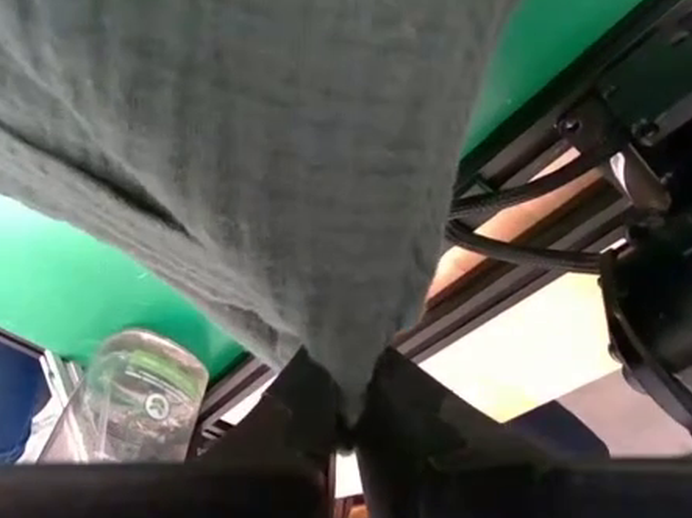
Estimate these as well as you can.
**depth from camera for pixel column 246, row 375
Reply in plain English.**
33.1 cm, roughly.

**camera to pixel column 155, row 432 distance pls
Reply in plain English.**
Pixel column 155, row 432 sits about 31.1 cm away.

**How far is pixel column 399, row 389 from where the picture was taken? Reply in plain English.**
Roughly 7.6 cm from the viewpoint.

**How far off is pixel column 691, row 80 from whoever took this picture? Reply in plain English.**
That's 15.3 cm.

**Pixel column 267, row 412 is how far from the camera? Reply in plain English.**
About 6.5 cm from the camera.

